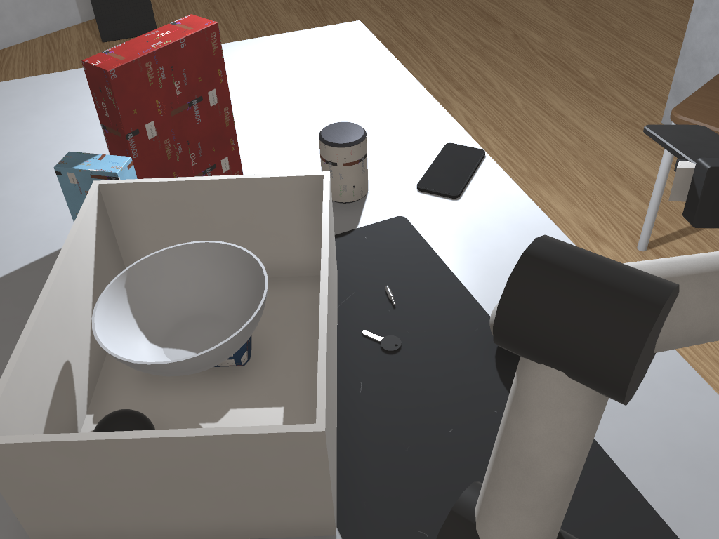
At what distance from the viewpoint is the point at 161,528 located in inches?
27.30

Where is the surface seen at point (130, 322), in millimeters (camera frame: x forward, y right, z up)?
(822, -264, -61)

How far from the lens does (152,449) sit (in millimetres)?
611

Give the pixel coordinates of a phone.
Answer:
(685,140)

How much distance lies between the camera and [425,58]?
3259 millimetres

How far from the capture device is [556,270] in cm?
39.6

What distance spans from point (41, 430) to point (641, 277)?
0.60 meters

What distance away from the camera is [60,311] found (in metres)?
0.77

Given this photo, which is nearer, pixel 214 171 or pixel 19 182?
pixel 214 171

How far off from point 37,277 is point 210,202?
1.013 feet

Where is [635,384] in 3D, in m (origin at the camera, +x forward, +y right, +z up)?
(0.399, 0.154, -0.064)

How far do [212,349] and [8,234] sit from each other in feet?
1.90

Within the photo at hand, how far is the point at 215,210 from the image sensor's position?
3.049ft

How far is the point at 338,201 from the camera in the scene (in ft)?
3.73

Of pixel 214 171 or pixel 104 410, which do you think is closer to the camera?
pixel 104 410

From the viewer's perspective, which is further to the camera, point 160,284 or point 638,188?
point 638,188

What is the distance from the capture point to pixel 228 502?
667 mm

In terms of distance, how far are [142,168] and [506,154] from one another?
183.0cm

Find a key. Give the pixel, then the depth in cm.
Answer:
(385, 341), 90.4 cm
